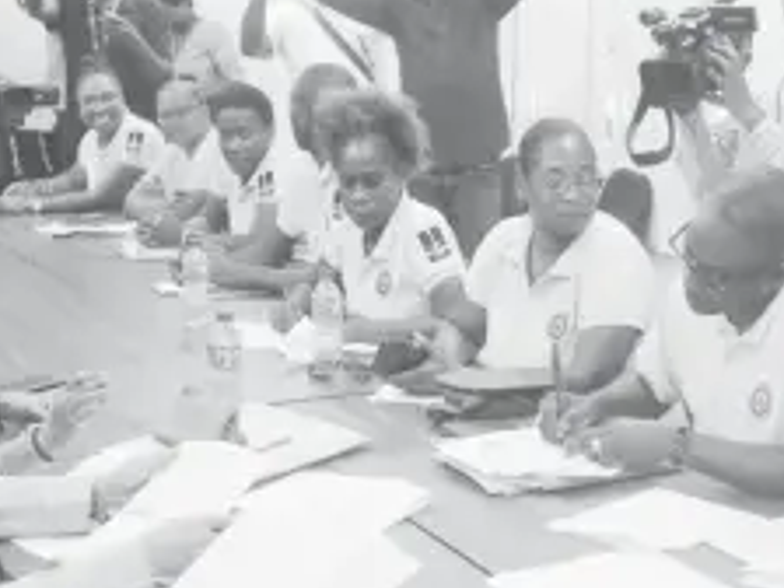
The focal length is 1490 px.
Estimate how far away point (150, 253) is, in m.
4.441
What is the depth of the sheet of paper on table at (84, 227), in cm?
488.3
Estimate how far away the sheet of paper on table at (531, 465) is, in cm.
228.5
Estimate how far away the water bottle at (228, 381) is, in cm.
297.3
